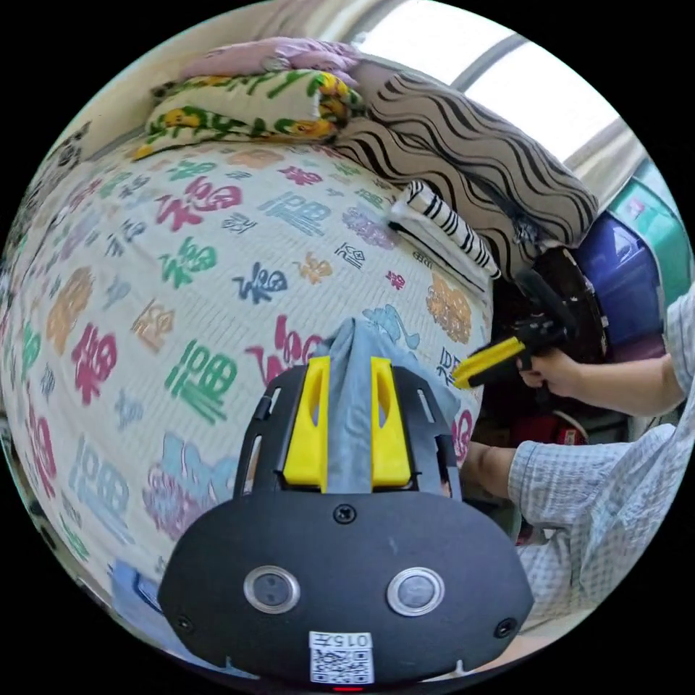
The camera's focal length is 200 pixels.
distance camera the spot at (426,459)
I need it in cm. Approximately 6.6 cm.
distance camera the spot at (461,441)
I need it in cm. Approximately 38.2 cm.
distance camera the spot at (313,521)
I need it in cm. Approximately 4.3 cm.
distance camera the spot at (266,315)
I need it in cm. Approximately 29.5 cm.
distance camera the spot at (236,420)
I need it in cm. Approximately 24.1 cm.
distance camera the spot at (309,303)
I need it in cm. Approximately 33.0 cm.
